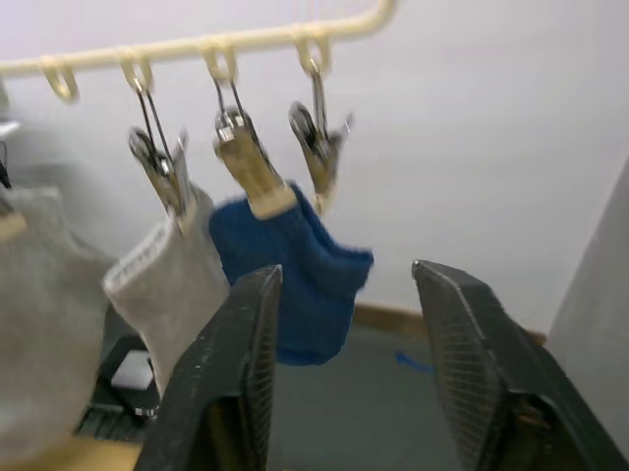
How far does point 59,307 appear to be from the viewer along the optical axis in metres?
0.246

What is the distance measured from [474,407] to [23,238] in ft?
0.824

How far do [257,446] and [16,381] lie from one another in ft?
0.857

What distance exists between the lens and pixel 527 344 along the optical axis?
0.066 m

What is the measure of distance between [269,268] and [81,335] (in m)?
0.231

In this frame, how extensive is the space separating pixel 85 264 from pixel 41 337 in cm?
5.3

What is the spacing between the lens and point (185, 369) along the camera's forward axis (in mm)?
65

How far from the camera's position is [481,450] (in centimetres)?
6.7

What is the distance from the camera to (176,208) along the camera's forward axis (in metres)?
0.192

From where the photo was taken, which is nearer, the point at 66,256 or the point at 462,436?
the point at 462,436

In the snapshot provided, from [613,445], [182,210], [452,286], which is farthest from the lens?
[182,210]

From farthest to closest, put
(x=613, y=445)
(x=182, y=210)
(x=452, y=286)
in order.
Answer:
(x=182, y=210) → (x=452, y=286) → (x=613, y=445)

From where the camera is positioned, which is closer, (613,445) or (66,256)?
(613,445)

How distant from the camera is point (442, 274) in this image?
0.296 ft

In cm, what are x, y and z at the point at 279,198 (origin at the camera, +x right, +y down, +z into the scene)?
(-1.9, -1.9, 20.5)

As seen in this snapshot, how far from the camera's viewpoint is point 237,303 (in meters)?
0.078

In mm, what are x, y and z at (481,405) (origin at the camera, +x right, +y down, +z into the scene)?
(29, 30, 66)

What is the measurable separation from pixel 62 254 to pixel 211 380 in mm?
228

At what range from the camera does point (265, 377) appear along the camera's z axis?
72mm

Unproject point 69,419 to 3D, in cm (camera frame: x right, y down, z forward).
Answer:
(-18.0, 13.6, 27.6)

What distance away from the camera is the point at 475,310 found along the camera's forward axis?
7.3 cm

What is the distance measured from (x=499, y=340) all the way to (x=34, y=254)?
0.841 feet

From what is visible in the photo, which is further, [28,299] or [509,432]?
[28,299]
